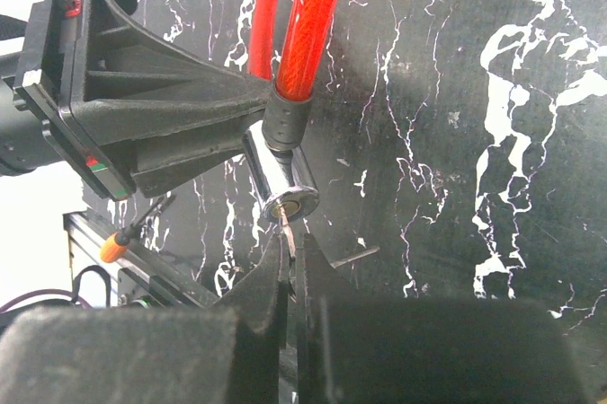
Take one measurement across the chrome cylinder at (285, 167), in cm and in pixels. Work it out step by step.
True size ≈ 2.3 cm
Edges: (252, 177), (305, 162)
Apparent size = √((305 − 252)² + (177 − 162)²) = 55 px
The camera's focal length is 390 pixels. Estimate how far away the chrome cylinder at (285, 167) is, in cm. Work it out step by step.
Distance from the camera = focal length × true size ÷ apparent size = 390 × 2.3 ÷ 55 = 16.3 cm
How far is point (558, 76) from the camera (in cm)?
15.7
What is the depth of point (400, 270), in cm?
21.6
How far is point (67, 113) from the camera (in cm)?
15.0
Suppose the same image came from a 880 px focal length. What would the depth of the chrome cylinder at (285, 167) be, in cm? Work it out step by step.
Distance from the camera = focal length × true size ÷ apparent size = 880 × 2.3 ÷ 55 = 36.8 cm
